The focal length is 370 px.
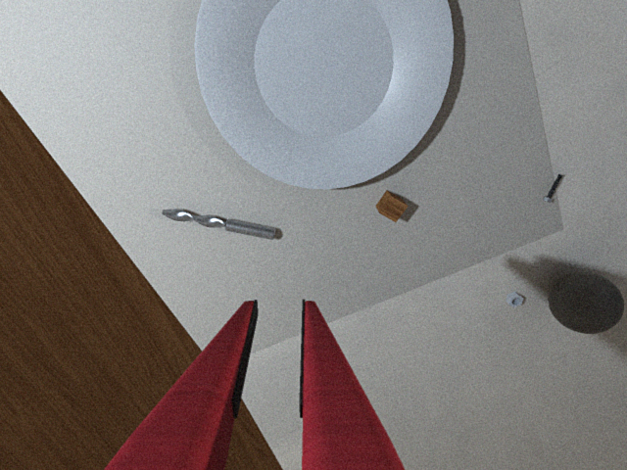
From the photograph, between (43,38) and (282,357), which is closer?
(43,38)

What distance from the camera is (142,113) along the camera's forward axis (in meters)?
0.285

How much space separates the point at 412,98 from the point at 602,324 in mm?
253

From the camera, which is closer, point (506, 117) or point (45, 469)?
point (506, 117)

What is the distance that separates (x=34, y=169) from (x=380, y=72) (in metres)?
1.184

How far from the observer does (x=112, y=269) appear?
1.227 meters

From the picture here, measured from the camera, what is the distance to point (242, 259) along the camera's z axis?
34.1 cm

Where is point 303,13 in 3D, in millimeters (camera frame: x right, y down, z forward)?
(-7, -155, 258)

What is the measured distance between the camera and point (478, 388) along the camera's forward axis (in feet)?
1.385

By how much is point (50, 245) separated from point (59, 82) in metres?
1.127

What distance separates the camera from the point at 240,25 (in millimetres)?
255

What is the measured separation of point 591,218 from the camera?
13.33 inches

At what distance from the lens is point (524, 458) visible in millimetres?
477

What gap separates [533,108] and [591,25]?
0.065m

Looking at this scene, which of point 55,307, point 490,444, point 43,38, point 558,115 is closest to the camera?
point 43,38

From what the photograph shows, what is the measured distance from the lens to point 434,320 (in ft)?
1.247

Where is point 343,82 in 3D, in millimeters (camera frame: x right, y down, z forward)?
(22, -114, 278)
